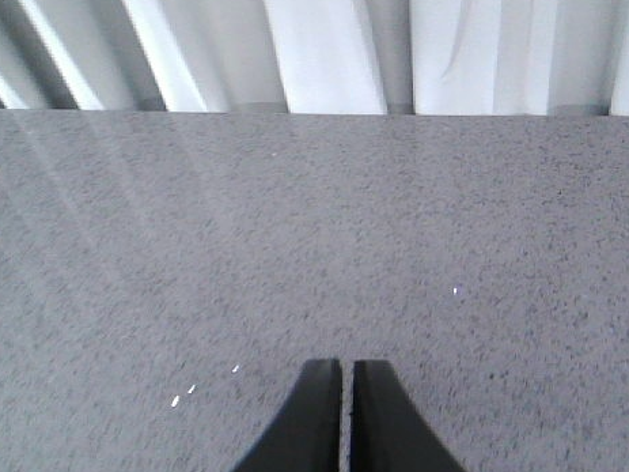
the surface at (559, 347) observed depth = 474 millimeters.
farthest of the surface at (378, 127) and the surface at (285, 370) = The surface at (378, 127).
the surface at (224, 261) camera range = 578 millimeters.
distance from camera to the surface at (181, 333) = 536 millimeters.
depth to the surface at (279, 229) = 593 millimeters.
